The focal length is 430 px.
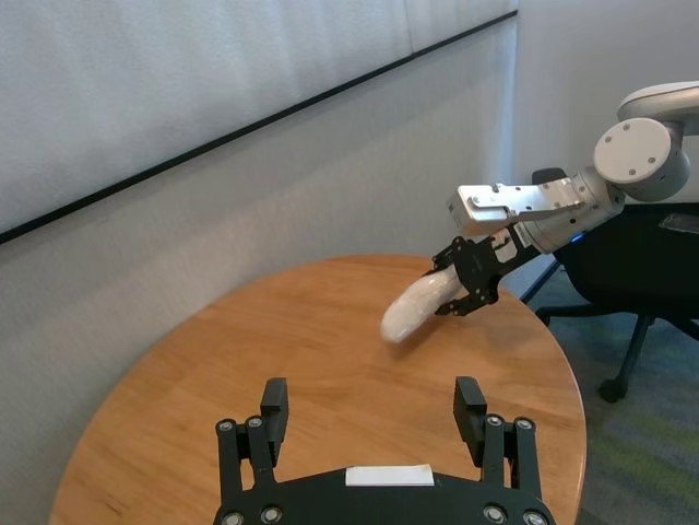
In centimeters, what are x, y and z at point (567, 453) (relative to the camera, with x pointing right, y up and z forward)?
(19.8, -16.5, 37.7)

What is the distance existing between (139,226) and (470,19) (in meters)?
0.866

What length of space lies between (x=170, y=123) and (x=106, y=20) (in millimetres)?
137

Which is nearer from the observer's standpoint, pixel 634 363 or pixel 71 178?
pixel 71 178

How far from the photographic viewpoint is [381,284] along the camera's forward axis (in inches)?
26.06

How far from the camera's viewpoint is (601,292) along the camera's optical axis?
1027mm

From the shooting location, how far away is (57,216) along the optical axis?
53.7 cm

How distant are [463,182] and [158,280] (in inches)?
33.08

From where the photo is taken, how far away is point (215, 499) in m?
0.425

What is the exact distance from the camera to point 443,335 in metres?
0.538

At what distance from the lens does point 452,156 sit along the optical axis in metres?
1.109

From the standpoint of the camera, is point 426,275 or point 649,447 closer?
point 426,275

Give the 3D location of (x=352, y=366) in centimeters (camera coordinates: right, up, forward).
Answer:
(1.0, -12.4, 53.1)

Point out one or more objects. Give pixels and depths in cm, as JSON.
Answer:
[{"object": "bag", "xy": [421, 310], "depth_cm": 51.2}, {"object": "black office chair", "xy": [634, 284], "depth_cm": 98.5}]

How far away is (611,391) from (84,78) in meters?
1.412

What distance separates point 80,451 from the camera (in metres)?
0.527

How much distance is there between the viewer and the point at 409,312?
1.672ft

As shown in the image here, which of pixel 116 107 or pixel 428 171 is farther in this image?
pixel 428 171
